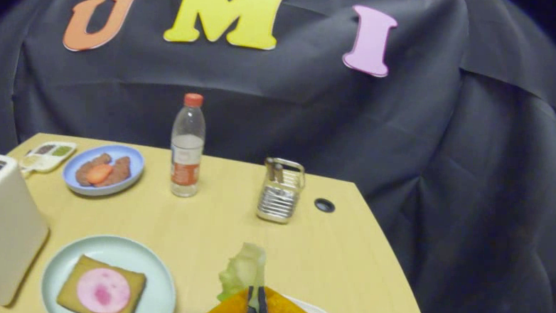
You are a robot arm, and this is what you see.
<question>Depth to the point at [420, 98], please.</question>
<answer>0.70 meters</answer>
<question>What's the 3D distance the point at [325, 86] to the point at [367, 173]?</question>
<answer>0.40 meters</answer>
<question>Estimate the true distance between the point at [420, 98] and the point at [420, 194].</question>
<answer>0.42 meters</answer>
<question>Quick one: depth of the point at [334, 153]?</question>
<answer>0.81 meters</answer>
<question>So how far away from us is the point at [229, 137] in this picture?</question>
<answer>0.73 meters</answer>
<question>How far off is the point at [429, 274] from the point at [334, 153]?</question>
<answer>0.65 meters</answer>
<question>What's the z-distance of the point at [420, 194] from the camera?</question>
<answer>0.77 meters</answer>
